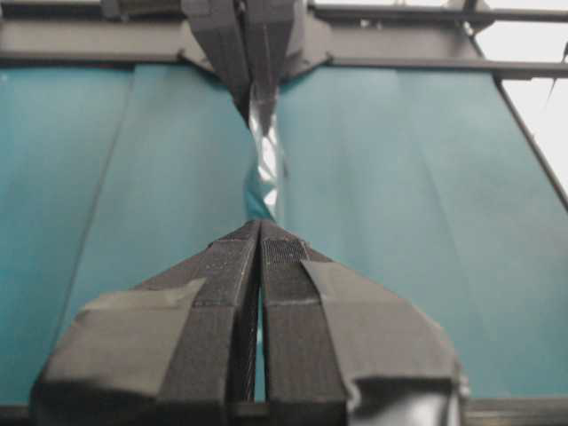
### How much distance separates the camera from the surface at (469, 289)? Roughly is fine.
~45 centimetres

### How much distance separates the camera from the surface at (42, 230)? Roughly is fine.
~49 centimetres

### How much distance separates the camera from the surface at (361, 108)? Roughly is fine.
~65 centimetres

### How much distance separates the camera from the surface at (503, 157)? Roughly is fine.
~59 centimetres

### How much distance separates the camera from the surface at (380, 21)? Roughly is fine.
~83 centimetres

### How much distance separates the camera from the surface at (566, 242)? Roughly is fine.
~50 centimetres

